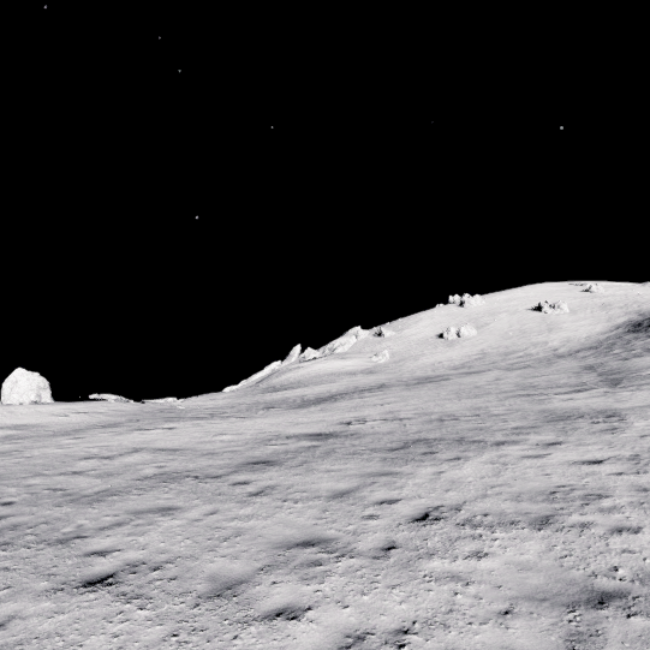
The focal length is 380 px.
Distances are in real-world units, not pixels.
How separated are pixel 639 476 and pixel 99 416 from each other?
28.6 meters

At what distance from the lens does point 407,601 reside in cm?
517

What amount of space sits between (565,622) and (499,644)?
0.95 metres

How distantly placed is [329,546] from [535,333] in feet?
274

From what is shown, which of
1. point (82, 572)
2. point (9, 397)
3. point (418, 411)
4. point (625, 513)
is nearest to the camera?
point (82, 572)

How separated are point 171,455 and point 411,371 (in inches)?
2019

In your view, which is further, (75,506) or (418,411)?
(418,411)

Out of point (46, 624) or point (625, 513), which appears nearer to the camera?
point (46, 624)

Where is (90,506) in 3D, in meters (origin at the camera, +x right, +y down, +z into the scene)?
(-5.94, 4.63, 9.30)

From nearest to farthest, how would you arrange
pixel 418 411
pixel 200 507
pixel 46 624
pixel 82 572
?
pixel 46 624, pixel 82 572, pixel 200 507, pixel 418 411

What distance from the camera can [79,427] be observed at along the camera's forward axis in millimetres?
22589

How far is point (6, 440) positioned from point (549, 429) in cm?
2615

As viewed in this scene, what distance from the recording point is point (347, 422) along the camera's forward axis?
18619 millimetres

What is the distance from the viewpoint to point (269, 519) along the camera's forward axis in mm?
8067

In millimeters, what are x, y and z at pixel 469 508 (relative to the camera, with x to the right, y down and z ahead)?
(2947, 3832, 8052)

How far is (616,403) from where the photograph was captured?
18057 mm

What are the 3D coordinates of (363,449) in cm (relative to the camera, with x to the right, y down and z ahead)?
(128, 437, 1326)

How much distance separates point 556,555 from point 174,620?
5730 mm

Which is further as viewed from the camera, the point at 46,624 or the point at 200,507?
the point at 200,507

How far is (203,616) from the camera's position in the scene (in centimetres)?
499

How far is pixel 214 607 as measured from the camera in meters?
5.18

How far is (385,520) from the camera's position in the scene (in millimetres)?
7703

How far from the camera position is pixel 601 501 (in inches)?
315
